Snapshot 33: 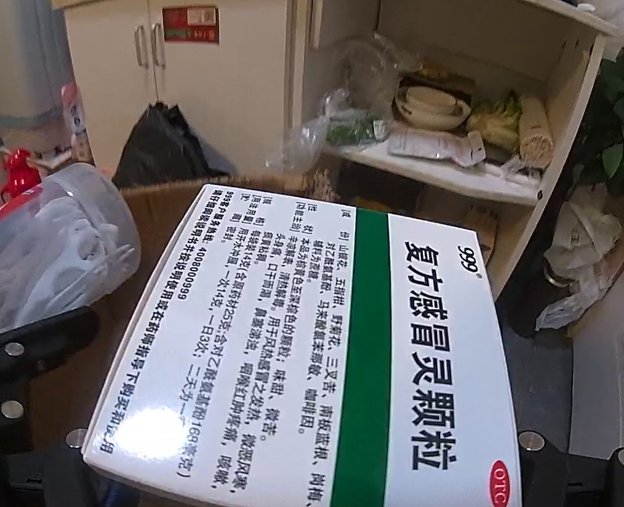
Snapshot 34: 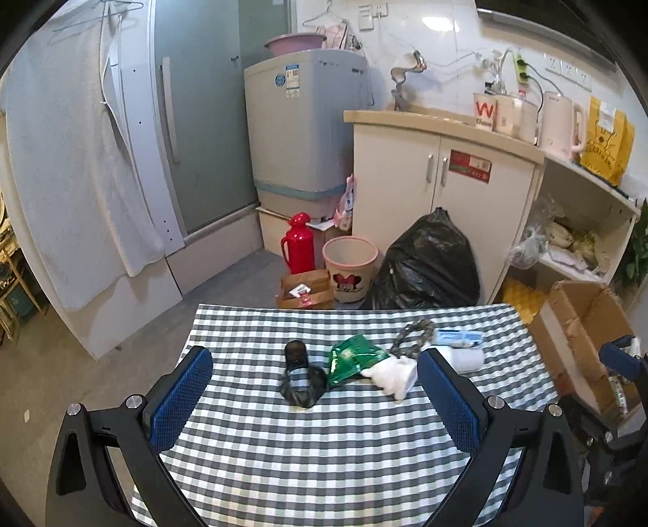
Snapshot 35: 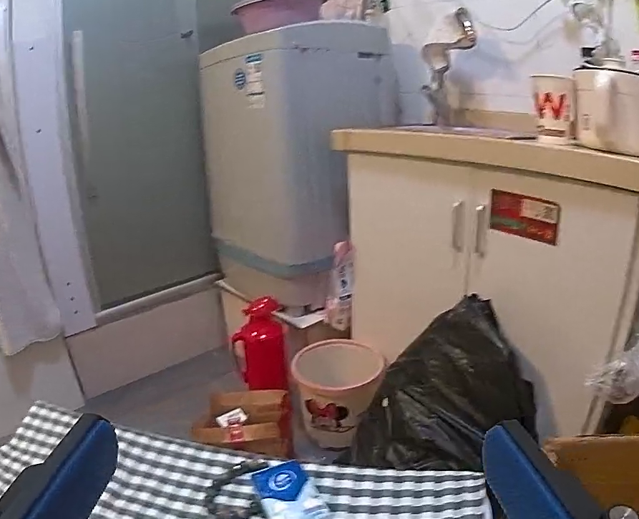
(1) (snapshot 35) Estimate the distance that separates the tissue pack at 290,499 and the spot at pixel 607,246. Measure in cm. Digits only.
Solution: 63.0
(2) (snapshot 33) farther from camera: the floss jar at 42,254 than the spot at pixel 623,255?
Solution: No.
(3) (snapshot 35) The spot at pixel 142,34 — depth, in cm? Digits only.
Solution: 119.4
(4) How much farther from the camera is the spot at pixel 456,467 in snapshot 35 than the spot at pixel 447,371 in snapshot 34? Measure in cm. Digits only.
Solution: 66.7
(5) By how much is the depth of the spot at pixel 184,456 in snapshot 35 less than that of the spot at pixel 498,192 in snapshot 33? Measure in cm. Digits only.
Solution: 18.4
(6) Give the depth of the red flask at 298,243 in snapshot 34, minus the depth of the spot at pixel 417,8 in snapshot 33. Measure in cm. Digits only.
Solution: 27.7
